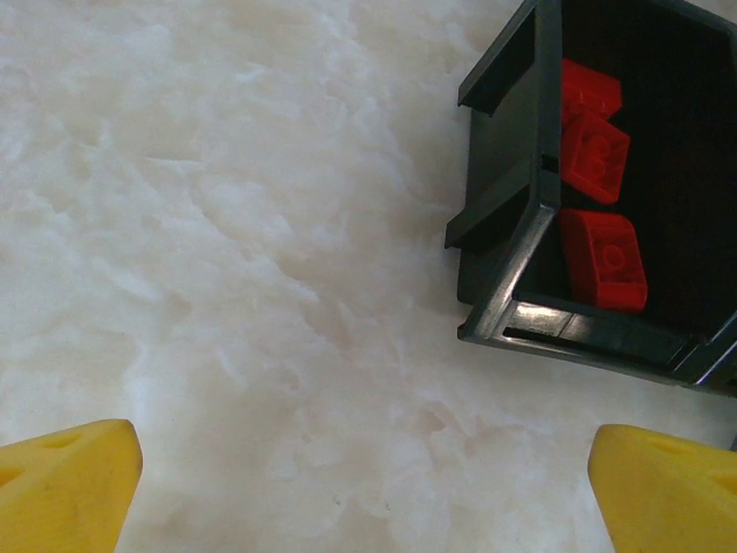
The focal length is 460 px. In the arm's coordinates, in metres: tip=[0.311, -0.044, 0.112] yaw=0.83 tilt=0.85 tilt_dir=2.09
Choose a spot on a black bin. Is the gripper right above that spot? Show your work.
Black bin: at (669, 51)
Going straight down, the gripper lands at: (282, 442)
Offset right in the picture ≈ 0.179 m
Offset up in the picture ≈ 0.196 m
Picture right, in the arm's axes = (cos(yaw), sin(yaw)) = (cos(0.83), sin(0.83)) = (0.675, 0.738)
Picture up, in the arm's axes = (-sin(yaw), cos(yaw)) = (-0.738, 0.675)
Move = offset right × picture right + offset up × picture up = 0.179 × (0.675, 0.738) + 0.196 × (-0.738, 0.675) = (-0.024, 0.264) m
Target = tip + move = (0.311, -0.044) + (-0.024, 0.264) = (0.287, 0.220) m
Length of the move = √((-0.024)² + 0.264²) = 0.265 m
Lined up (within 0.02 m)? 0.265 ≥ 0.02, so no
